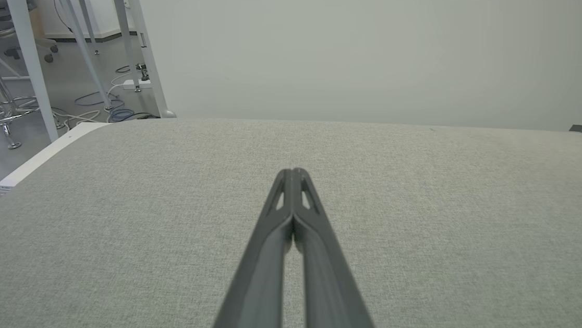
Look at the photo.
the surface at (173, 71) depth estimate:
26 inches
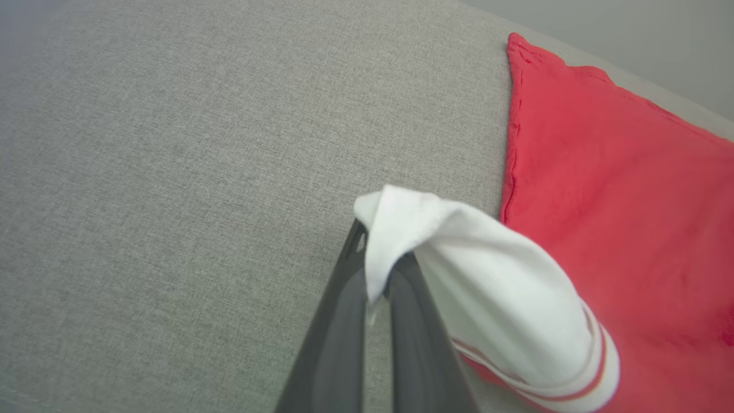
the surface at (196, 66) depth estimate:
8 inches
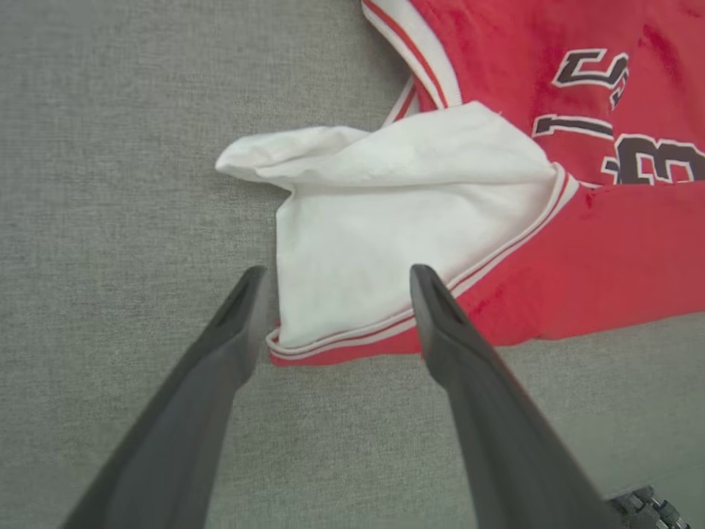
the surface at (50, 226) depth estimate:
5 inches
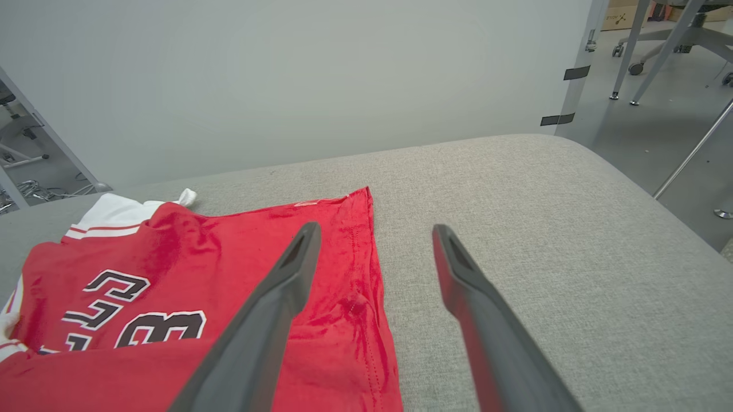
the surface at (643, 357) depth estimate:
7 inches
